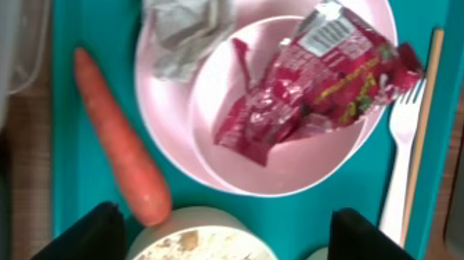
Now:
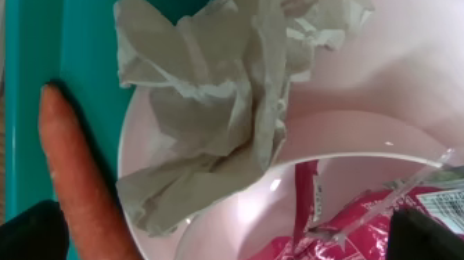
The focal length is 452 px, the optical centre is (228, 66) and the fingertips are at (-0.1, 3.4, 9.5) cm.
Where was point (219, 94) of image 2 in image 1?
out of view
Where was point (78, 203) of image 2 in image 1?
[102, 107]
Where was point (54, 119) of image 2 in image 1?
[84, 65]
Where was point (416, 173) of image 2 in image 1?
[294, 28]
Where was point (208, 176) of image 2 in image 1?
[204, 38]
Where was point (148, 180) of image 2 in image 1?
[174, 46]
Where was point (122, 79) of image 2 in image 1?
[151, 6]
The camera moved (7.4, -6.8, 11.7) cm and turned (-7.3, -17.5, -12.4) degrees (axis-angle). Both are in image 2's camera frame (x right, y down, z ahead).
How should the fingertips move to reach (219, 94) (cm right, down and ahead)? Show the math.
In image 1: out of view, so can't triangulate
Estimated depth ≈ 11.4 cm
Right of the camera = (x - centre x) · depth / focal length = (219 - 228) · 11.4 / 452 = -0.2 cm
Down from the camera = (y - centre y) · depth / focal length = (94 - 66) · 11.4 / 452 = 0.7 cm
Offset = (right, down, depth) - fingertips = (-0.2, 0.7, 11.4) - (-0.1, 3.4, 9.5) = (-0.1, -2.7, 1.9) cm
If I closed now, would that point be between the fingertips? no
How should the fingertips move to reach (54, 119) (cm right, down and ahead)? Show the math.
In image 1: (84, 65)
Lens distortion: small
Without the rotation = (84, 65) rotated by (7.3, 17.5, 12.4) degrees = (235, -7)
Shift in x = 235 - 54 = 181 px
Pixels from centre = 235 - 228 = 7 px
Depth = (focal length · move right - pixels from centre · move ahead) / shift = (452 · 7.4 - 7 · 11.7) / 181 = (3344.8 - 81.9) / 181 = 3262.9 / 181 = 18.0 cm
Right of the camera = (x - centre x) · depth / focal length = (54 - 228) · 18.0 / 452 = -6.9 cm
Down from the camera = (y - centre y) · depth / focal length = (119 - 66) · 18.0 / 452 = 2.1 cm
Offset = (right, down, depth) - fingertips = (-6.9, 2.1, 18.0) - (-0.1, 3.4, 9.5) = (-6.8, -1.3, 8.5) cm
If I closed now, would that point be between the fingertips? no
